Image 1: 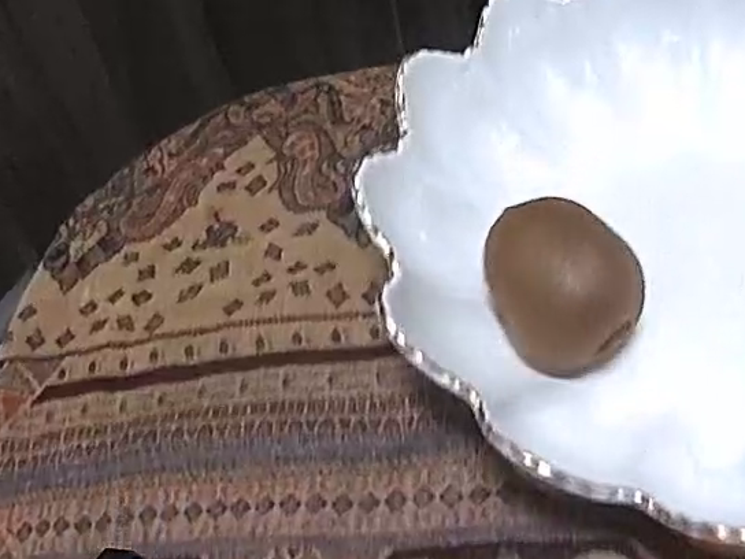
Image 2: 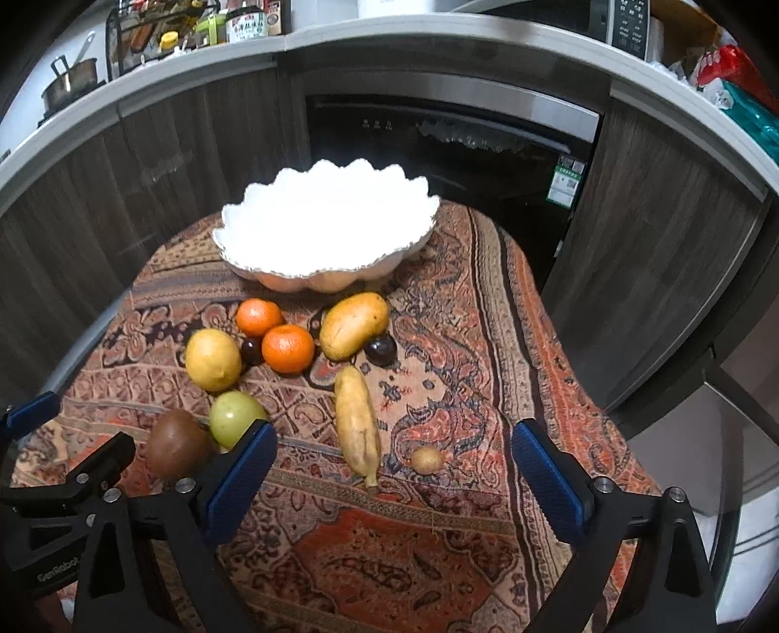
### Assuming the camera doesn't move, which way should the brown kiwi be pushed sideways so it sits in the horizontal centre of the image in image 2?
Right

